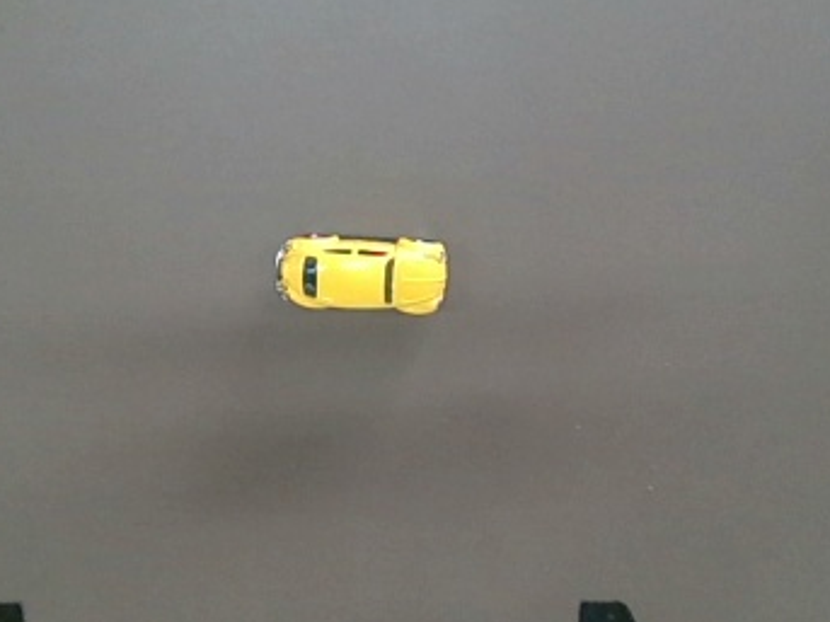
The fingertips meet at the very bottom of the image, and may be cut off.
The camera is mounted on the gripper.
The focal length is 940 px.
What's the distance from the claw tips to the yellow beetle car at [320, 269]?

Roughly 17.0 in.

